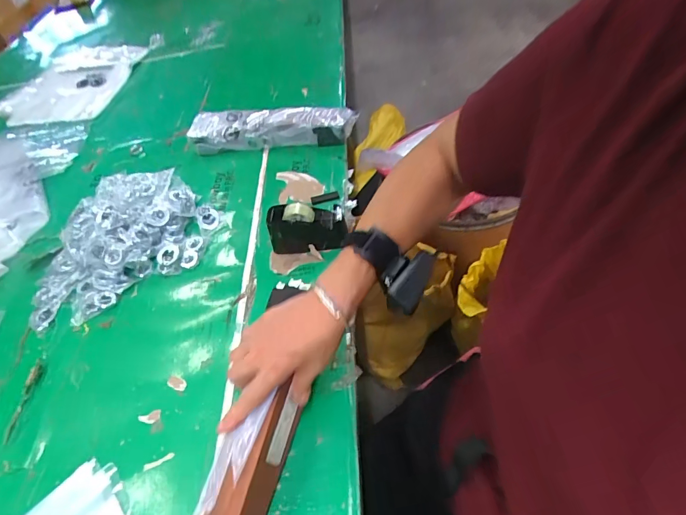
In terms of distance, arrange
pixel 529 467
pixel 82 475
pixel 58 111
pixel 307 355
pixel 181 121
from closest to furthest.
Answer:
pixel 529 467, pixel 307 355, pixel 82 475, pixel 181 121, pixel 58 111

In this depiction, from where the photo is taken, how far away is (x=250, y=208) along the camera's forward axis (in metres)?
0.693

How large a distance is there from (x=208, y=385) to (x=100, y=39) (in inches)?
46.53

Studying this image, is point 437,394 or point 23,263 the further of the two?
point 23,263

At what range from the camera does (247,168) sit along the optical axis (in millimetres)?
758

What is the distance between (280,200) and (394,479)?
0.445 m

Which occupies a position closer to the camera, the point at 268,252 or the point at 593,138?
the point at 593,138

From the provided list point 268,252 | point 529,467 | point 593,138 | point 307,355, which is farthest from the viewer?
point 268,252

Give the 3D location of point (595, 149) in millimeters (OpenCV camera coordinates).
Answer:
(129, -55, 208)

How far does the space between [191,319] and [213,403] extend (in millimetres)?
136

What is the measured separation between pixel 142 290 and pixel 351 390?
14.11 inches

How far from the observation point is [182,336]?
560mm

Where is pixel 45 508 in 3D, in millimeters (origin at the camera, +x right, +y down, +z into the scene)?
(-320, 270, 435)

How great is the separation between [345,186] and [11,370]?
550 millimetres

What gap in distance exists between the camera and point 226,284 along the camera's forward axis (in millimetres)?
596

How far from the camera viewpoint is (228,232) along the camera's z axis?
2.162 feet

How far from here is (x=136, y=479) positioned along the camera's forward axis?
17.60 inches

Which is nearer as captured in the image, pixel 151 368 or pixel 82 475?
pixel 82 475

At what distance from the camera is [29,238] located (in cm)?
71.8

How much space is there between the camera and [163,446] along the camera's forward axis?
46.5cm

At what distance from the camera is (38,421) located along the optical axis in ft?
1.653

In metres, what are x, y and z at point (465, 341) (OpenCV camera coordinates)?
(0.259, 0.178, 0.853)

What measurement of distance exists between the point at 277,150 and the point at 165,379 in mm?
435
